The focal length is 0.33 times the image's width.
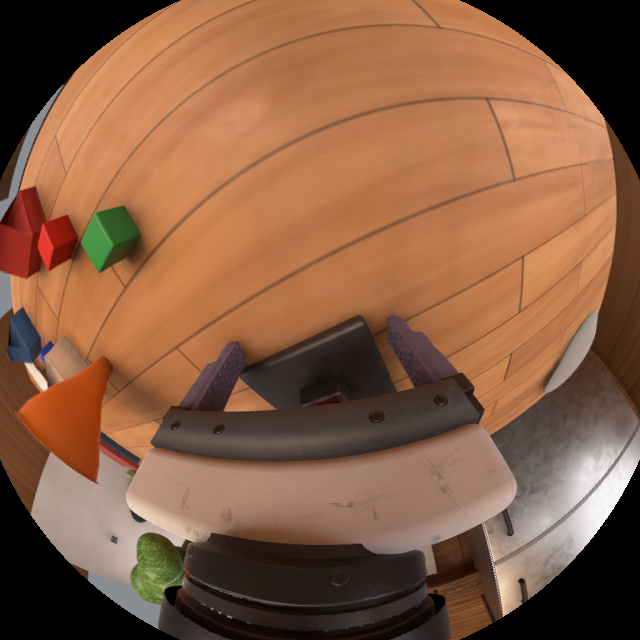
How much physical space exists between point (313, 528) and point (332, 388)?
4.92 inches

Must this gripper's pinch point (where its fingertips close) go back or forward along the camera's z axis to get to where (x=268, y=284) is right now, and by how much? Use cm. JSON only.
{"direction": "back", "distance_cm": 2.3}

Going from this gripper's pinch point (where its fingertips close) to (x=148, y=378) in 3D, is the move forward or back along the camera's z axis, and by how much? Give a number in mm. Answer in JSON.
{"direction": "forward", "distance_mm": 22}

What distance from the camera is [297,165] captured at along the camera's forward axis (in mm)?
91

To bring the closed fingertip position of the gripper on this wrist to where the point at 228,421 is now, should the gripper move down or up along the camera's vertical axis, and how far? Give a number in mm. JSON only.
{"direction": "down", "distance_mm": 19}

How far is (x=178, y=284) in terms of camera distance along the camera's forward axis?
12.2 cm

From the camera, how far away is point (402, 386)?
0.20 meters

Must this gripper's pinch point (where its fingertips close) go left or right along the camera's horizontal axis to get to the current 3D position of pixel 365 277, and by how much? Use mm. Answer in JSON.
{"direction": "right", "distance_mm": 35}

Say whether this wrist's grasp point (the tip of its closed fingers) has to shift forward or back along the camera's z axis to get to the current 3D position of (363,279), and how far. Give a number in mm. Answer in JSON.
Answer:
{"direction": "back", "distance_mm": 21}

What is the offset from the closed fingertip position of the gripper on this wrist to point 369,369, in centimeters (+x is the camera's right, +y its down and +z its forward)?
(4.5, 2.4, 0.8)

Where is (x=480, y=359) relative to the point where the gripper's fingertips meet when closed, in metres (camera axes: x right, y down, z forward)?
(0.189, 0.030, 0.036)

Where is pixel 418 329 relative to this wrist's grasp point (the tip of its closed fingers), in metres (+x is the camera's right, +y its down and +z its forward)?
(0.085, -0.008, 0.005)

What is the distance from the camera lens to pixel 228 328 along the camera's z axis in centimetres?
14.5

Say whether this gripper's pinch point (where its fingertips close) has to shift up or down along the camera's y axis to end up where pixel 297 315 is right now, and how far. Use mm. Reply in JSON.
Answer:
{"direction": "up", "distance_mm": 18}

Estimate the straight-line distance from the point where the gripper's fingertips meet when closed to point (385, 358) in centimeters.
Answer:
6.7

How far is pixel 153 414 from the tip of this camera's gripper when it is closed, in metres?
0.27

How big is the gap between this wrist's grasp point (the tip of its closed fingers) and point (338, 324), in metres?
0.02

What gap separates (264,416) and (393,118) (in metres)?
0.16

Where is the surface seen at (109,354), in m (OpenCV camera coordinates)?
(-0.243, 0.040, 0.153)

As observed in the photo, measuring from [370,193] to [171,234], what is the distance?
0.409 ft
